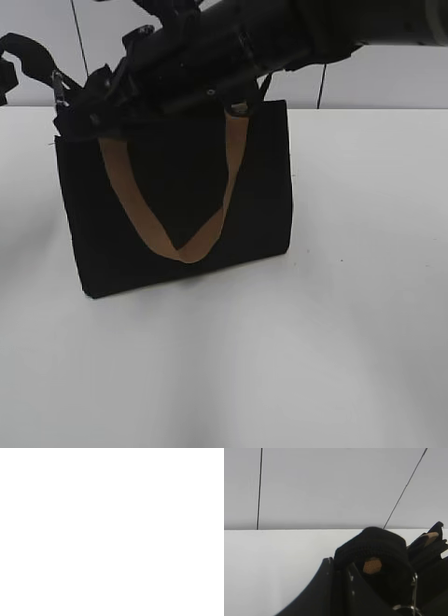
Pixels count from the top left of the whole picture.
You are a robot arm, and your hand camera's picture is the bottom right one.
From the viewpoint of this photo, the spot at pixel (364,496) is 47.0 cm away.
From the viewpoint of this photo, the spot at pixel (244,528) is 44.1 cm away.
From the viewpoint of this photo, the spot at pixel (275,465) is 35.9 cm away.
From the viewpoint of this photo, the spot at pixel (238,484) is 36.6 cm away.
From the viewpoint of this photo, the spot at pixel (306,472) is 38.6 cm away.
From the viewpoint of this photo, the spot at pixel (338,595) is 10.2 cm away.
